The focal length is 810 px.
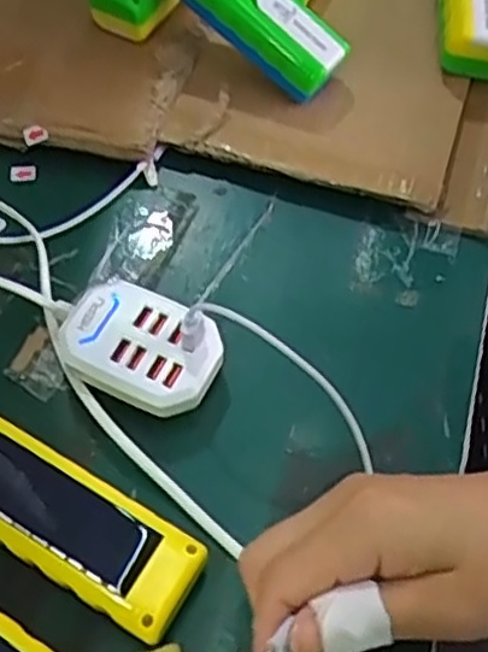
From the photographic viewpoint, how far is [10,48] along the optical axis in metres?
0.50

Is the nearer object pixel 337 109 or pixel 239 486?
pixel 239 486

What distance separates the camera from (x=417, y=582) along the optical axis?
27.1 cm

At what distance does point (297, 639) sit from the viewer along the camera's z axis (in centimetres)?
26.8

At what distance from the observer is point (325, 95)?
1.590ft

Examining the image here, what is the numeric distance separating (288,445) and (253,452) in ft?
0.06

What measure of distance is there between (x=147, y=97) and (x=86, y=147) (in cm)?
5.0

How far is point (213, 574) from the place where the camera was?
0.35m

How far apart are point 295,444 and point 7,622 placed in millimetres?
144

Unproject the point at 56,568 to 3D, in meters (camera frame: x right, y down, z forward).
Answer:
(-0.074, 0.095, 0.323)

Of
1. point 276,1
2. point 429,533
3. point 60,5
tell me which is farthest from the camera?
point 60,5

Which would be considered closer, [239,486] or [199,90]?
[239,486]

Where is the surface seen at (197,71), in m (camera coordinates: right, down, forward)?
(-0.029, -0.157, 0.492)

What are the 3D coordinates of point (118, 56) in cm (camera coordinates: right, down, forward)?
(-7.8, -16.8, 49.5)

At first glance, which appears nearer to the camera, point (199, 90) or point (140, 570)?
point (140, 570)

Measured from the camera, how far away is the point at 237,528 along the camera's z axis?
14.14 inches

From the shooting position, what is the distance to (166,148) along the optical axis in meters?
0.46

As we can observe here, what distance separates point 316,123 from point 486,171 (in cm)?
10.1

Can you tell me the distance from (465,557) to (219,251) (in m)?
0.22

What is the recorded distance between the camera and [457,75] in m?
0.49

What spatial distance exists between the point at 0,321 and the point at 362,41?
1.032 ft

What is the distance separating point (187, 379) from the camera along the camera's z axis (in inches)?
14.56

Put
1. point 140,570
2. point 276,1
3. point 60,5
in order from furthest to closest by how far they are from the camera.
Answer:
point 60,5 → point 276,1 → point 140,570
